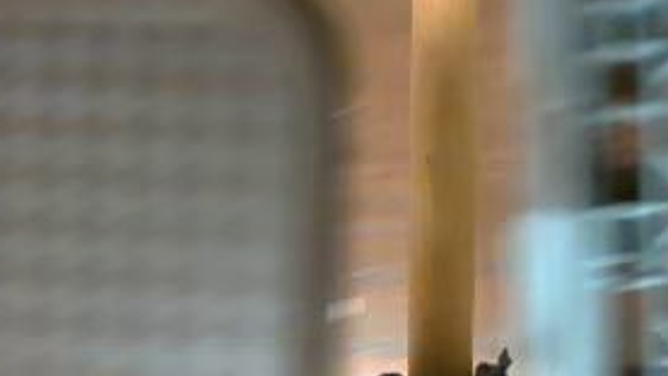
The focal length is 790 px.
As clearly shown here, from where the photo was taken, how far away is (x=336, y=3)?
27.3 cm

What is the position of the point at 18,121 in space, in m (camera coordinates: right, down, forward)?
(-0.113, -0.024, 0.295)

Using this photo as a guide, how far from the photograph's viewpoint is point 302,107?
275mm

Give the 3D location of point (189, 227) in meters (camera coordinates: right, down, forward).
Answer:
(-0.050, 0.014, 0.284)

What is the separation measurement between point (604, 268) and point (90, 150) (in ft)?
0.600

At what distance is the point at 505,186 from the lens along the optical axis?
263 millimetres

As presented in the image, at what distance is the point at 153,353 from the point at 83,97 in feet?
0.310

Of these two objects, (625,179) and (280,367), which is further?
(280,367)

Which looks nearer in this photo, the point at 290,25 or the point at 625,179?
the point at 625,179

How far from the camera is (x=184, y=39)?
28.3 centimetres

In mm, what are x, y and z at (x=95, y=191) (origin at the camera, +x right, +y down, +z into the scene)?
(-84, 1, 290)

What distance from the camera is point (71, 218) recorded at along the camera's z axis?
29.2cm

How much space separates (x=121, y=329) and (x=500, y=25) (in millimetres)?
170

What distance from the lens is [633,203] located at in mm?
242

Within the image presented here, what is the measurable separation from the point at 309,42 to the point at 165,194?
0.074 metres

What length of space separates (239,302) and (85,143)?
80 millimetres

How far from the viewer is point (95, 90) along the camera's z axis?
0.950ft

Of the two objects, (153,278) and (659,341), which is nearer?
(659,341)

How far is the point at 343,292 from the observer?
275 mm

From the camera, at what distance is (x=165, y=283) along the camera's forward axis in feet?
0.939

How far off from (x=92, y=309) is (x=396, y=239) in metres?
0.112
